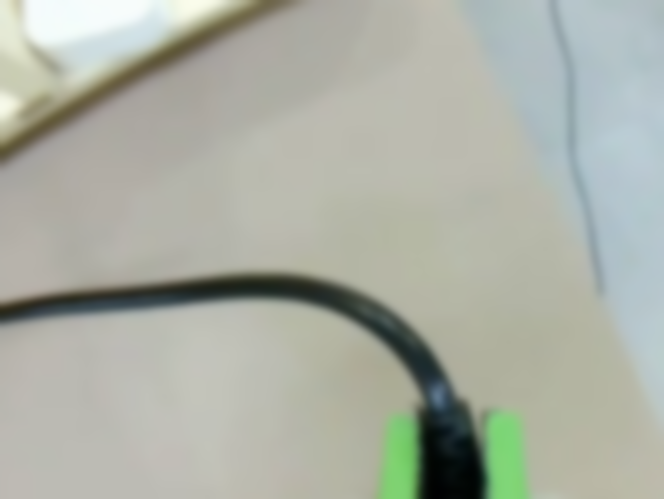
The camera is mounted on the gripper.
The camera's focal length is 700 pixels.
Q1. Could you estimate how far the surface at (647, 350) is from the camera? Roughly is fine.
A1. 50 inches

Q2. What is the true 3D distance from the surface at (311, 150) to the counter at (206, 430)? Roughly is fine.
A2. 7 inches

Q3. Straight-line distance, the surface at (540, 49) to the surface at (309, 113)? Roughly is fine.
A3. 41 inches

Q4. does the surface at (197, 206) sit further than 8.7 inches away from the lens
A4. Yes

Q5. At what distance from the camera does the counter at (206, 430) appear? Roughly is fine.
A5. 16 inches

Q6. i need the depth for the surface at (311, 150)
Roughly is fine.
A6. 16 inches

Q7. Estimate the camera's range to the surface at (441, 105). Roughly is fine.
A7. 16 inches

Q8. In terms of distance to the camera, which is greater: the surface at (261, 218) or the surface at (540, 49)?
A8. The surface at (540, 49)

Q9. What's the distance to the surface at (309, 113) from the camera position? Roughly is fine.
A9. 16 inches

